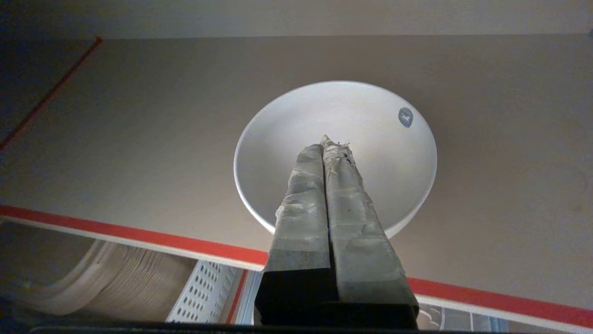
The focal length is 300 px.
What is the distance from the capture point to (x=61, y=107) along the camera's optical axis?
363 mm

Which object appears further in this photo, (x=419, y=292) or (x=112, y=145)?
(x=112, y=145)

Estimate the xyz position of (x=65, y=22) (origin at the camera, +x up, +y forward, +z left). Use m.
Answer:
(0.207, 0.419, 0.331)

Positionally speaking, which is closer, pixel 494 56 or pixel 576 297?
pixel 576 297

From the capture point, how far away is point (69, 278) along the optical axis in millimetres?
346

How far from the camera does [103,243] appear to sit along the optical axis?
14.00 inches

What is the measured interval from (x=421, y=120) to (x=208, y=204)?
0.169 metres

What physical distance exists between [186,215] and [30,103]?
1.044 feet

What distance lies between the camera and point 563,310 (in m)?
0.161

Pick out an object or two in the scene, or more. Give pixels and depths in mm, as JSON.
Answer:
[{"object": "dish", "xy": [371, 139], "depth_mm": 212}]

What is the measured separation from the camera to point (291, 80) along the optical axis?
30.8cm

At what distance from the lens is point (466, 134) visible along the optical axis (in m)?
0.239

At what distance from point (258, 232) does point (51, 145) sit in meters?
0.275

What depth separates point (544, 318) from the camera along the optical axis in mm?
160

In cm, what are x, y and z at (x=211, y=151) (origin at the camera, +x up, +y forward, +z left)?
(1.5, 27.2, 7.9)

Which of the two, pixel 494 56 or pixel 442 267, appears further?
pixel 494 56

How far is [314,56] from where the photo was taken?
12.67 inches

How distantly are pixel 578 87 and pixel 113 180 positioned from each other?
1.359ft
